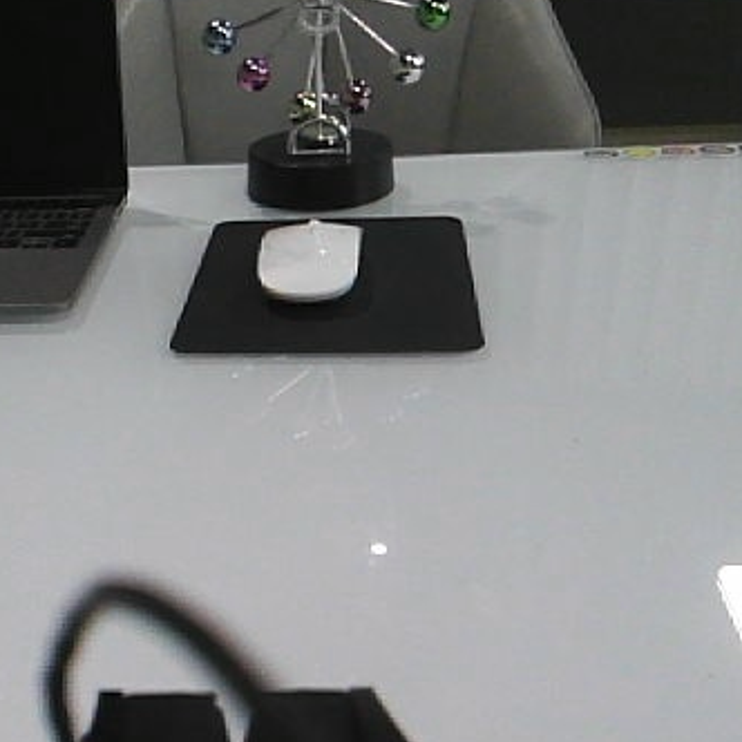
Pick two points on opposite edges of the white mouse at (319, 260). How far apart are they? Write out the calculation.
Actual size ≈ 5.6 cm
Edges: (258, 260), (356, 260)
Size in the image = 356 - 258 = 98 px
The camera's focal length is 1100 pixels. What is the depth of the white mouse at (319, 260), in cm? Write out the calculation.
Depth = focal length * actual size / size in the image = 1100 * 5.6 / 98 = 62.9 cm
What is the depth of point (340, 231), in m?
0.659
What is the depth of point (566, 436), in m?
0.484
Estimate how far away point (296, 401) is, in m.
0.526
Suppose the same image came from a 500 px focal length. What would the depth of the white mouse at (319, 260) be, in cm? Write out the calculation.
Depth = focal length * actual size / size in the image = 500 * 5.6 / 98 = 28.6 cm
